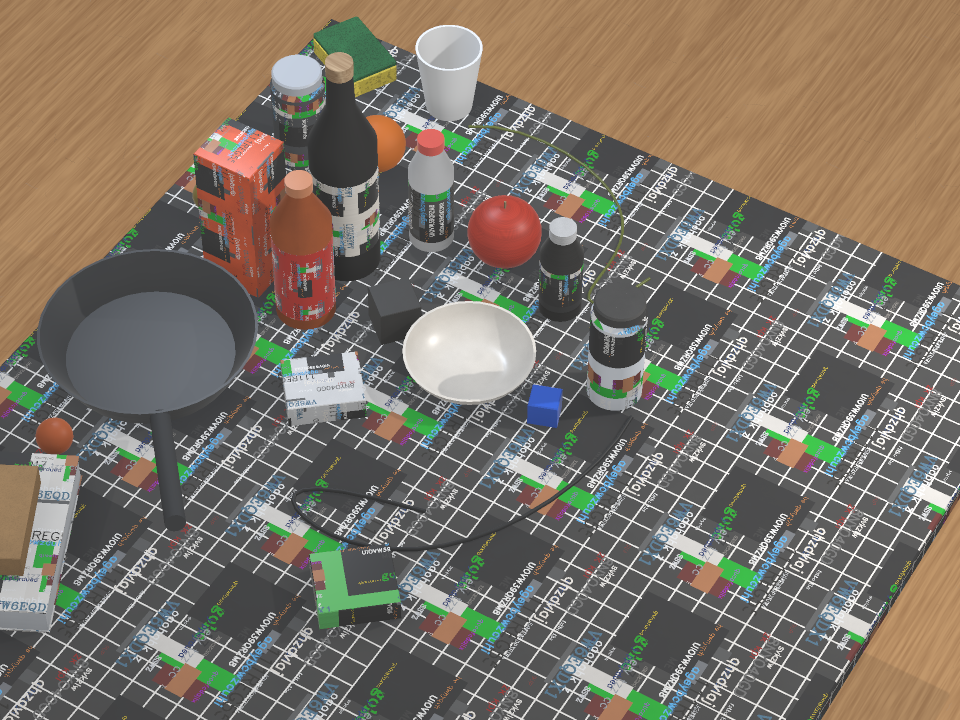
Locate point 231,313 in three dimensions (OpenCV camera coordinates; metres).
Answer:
(-0.275, -0.052, 3.080)

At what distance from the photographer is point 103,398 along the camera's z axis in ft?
9.887

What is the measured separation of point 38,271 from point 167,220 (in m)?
1.126

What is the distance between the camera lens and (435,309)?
3061mm

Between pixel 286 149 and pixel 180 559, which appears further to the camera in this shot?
pixel 286 149

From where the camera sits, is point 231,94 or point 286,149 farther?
point 231,94

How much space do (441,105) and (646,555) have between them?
677 millimetres

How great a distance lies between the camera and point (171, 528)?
283.0 cm

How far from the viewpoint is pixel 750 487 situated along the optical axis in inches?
115.94

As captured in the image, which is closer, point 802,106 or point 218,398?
point 218,398

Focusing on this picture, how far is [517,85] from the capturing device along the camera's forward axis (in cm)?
455.1

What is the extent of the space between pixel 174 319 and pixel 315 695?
1.728 feet

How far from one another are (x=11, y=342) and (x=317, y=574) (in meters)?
1.471

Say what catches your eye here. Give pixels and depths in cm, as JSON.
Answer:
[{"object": "jar", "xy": [617, 346], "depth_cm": 292.6}]

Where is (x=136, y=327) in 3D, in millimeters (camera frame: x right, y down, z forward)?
(-381, -36, 3081)

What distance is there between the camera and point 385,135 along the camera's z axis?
3.200 metres

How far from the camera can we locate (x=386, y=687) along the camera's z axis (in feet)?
9.105

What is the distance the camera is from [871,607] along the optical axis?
2844 mm
